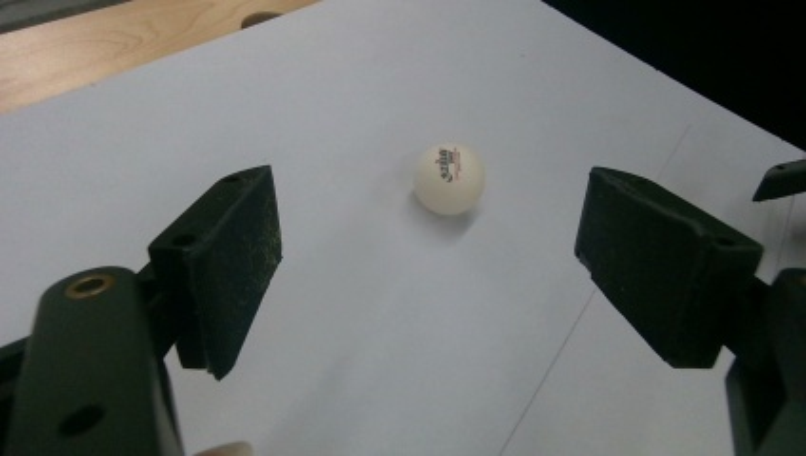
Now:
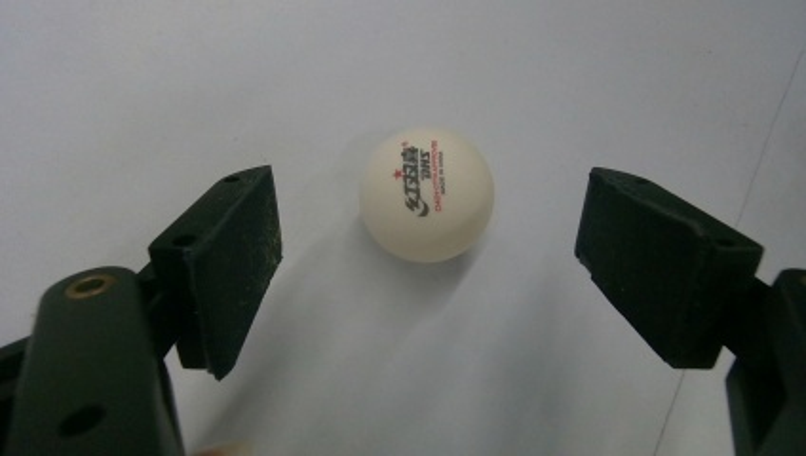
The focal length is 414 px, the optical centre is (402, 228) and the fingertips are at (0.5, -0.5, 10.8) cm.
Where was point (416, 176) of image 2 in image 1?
[446, 162]
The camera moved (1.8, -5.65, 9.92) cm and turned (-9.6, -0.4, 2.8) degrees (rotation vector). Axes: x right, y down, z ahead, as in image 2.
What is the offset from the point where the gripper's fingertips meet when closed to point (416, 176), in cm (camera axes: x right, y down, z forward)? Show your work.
Same point in image 1: (446, 162)
Lens distortion: small
With the camera's turn undone = (446, 162) rotated by (9.6, 0.4, -2.8) degrees = (446, 86)
Shift in y = 86 - 176 = -90 px
Pixels from centre = 86 - 228 = -142 px
Depth = (focal length * move down - pixels from centre * move ahead) / shift = (414 * (-5.65) - (-142) * 9.92) / (-90) = (-2339.1 - (-1408.64)) / (-90) = -930.46 / (-90) = 10.3 cm
Right of the camera = (x - centre x) * depth / focal length = (416 - 402) * 10.3 / 414 = 0.3 cm
Down from the camera = (y - centre y) * depth / focal length = (176 - 228) * 10.3 / 414 = -1.3 cm
From the fingertips = (right, down, depth) - fingertips = (0.3, -1.3, 10.3) - (0.5, -0.5, 10.8) = (-0.2, -0.8, -0.5) cm
Between the fingers? yes
